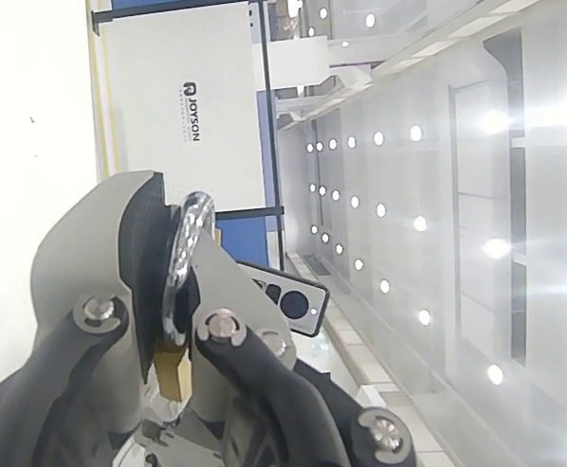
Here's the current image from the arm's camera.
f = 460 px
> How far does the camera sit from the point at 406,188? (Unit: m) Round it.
About 6.45 meters from the camera.
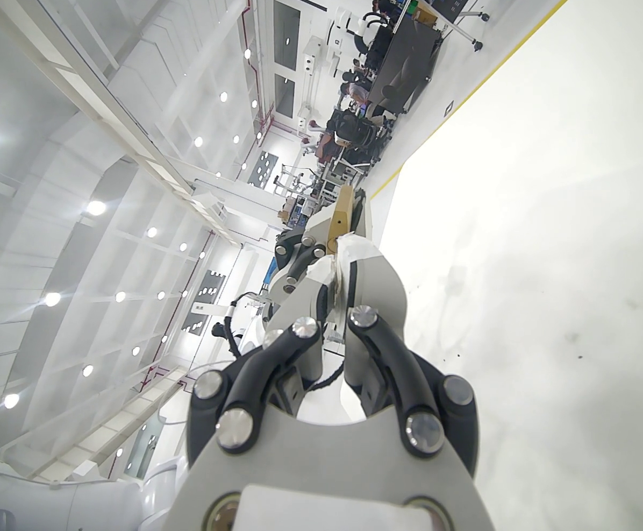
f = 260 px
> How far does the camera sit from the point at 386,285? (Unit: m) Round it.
About 0.10 meters from the camera.
